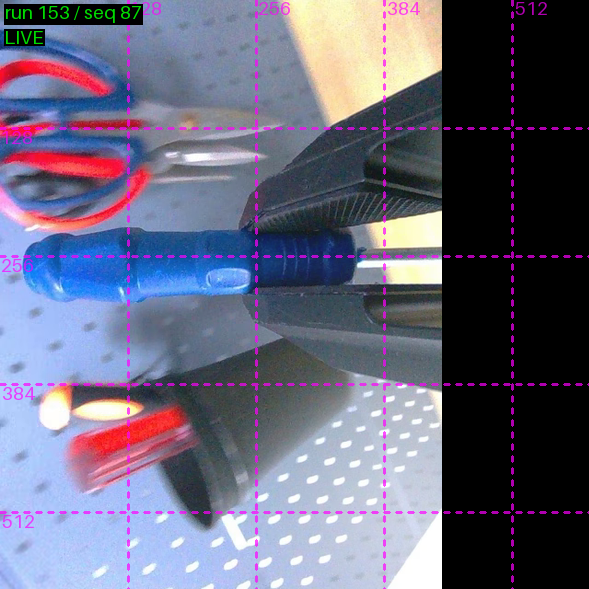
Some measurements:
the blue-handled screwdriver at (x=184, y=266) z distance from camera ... 9.0 cm
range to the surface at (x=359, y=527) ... 36.8 cm
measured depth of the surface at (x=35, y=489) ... 23.1 cm
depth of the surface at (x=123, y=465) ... 17.7 cm
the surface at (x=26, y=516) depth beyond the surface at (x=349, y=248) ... 14.1 cm
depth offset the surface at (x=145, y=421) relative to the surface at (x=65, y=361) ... -4.9 cm
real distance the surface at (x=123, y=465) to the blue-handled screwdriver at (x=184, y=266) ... 13.1 cm
